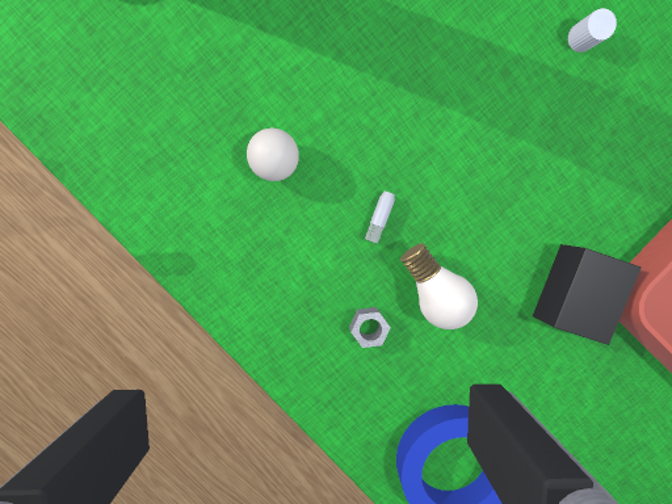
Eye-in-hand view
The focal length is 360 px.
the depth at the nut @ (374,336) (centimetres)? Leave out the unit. 34.3
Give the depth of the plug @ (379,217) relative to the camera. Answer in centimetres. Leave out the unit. 32.6
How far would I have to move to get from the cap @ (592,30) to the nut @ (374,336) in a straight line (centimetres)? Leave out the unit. 32.4
